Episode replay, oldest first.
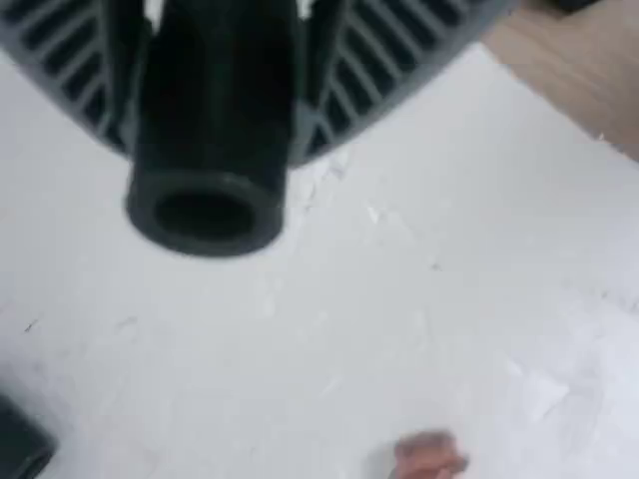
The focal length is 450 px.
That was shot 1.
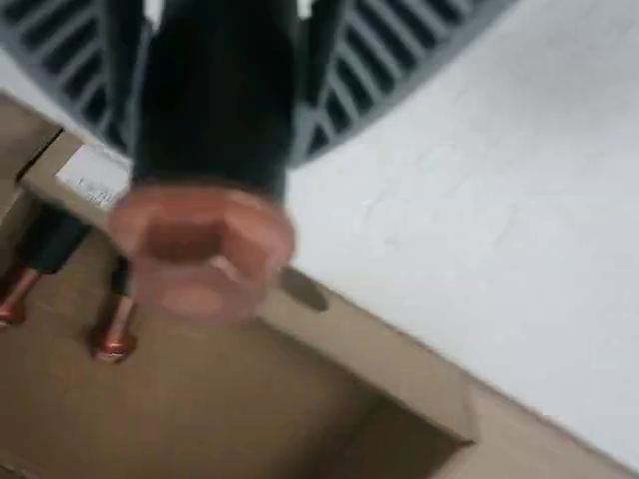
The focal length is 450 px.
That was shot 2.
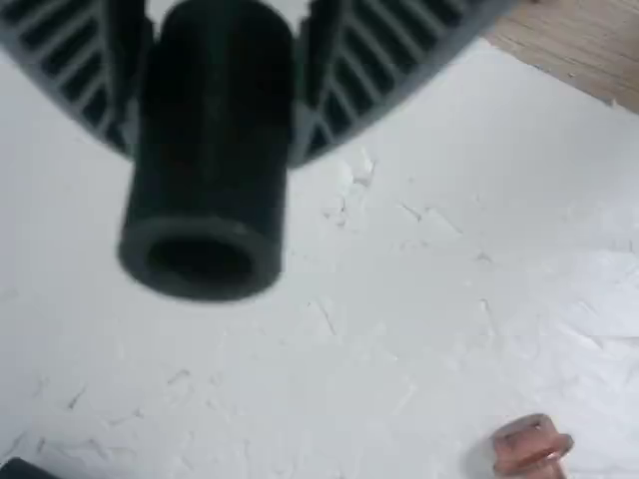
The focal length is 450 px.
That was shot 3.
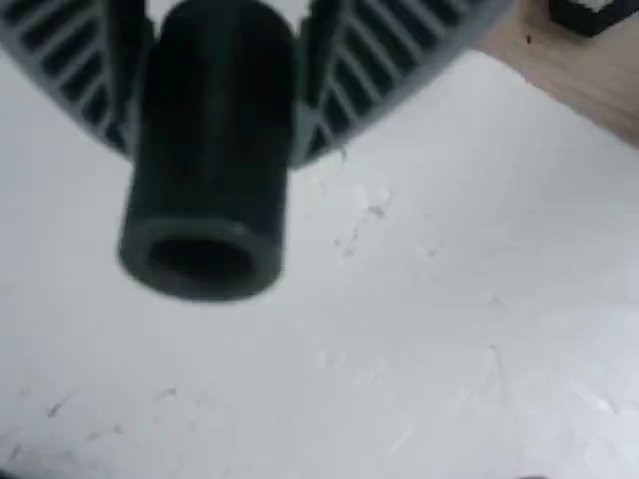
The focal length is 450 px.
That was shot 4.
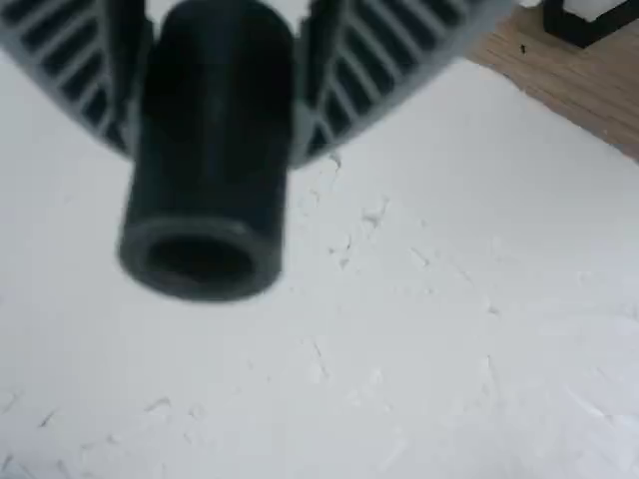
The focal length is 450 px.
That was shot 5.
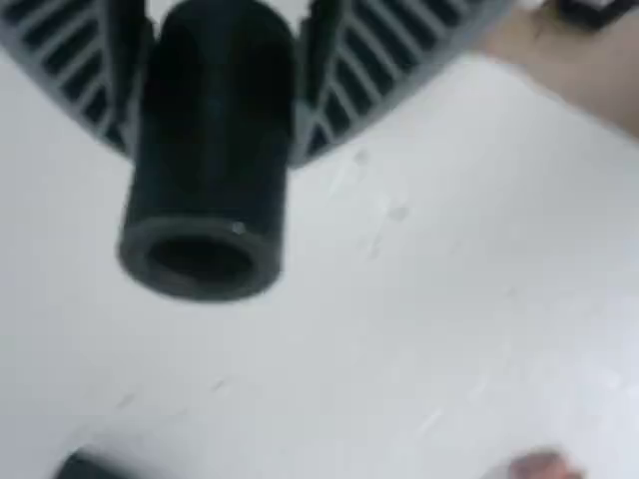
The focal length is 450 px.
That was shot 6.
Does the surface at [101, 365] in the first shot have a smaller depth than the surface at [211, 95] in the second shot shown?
no
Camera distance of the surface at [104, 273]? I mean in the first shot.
243 millimetres
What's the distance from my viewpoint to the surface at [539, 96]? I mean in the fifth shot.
238 millimetres
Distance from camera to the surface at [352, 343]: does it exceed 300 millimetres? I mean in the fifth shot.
no
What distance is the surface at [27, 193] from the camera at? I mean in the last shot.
244 millimetres
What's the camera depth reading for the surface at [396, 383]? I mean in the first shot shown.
261 millimetres
